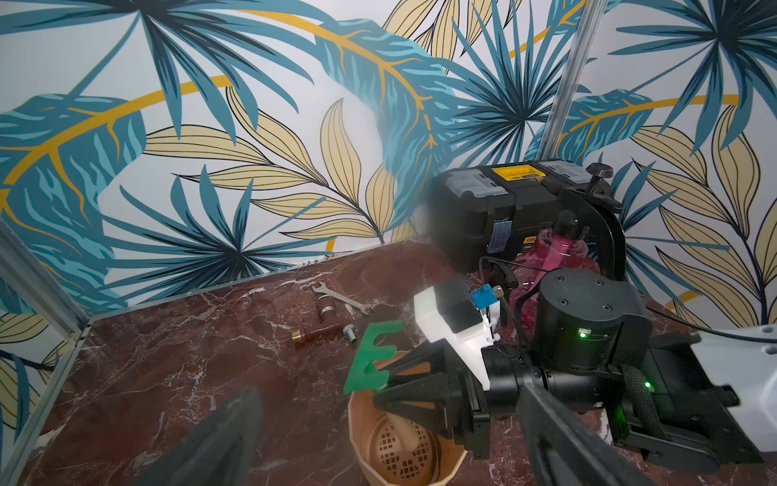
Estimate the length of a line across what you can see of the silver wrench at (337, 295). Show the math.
Real size ~ 14.6 cm
Opposite edges: (313, 284), (371, 311)
Size in pixels = sqrt((371 - 313)**2 + (311 - 284)**2) = 64 px
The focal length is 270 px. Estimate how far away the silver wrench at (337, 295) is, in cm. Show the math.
Depth = focal length * real size / size in pixels = 270 * 14.6 / 64 = 61.6 cm
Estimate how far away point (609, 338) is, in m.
0.197
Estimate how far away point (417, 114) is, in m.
0.635
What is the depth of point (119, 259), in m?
0.527
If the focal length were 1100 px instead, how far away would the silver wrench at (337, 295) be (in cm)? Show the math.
Depth = focal length * real size / size in pixels = 1100 * 14.6 / 64 = 250.9 cm
